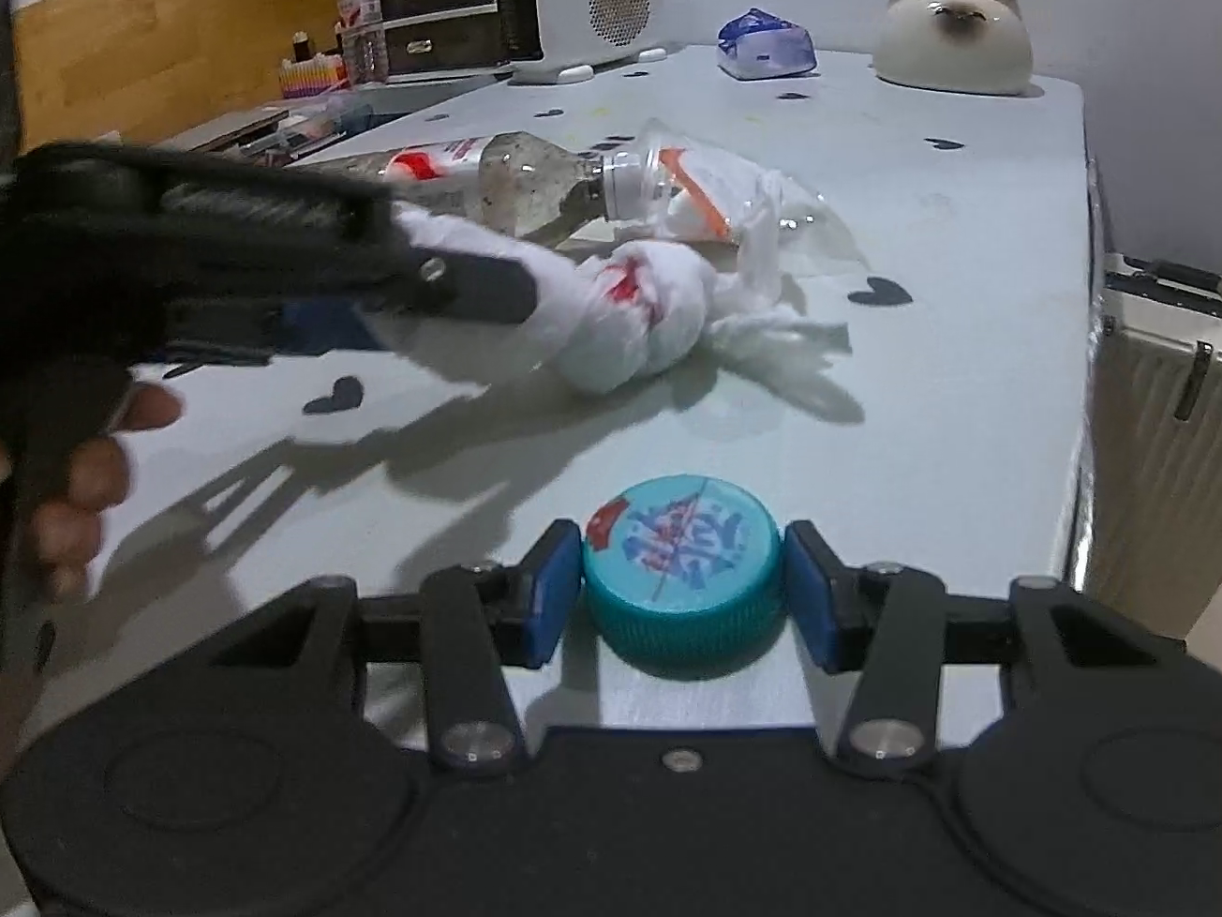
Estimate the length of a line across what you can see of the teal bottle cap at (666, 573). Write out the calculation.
Real size ~ 3.7 cm
Edge pixels: (584, 577), (781, 568)
Size in pixels = sqrt((781 - 584)**2 + (577 - 568)**2) = 197 px
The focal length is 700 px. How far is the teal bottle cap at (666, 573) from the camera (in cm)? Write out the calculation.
Distance = focal length * real size / size in pixels = 700 * 3.7 / 197 = 13.1 cm
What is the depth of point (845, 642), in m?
0.094
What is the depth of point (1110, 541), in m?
0.772
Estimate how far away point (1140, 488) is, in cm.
71.4
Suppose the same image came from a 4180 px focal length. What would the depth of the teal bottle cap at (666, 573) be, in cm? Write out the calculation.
Distance = focal length * real size / size in pixels = 4180 * 3.7 / 197 = 78.5 cm
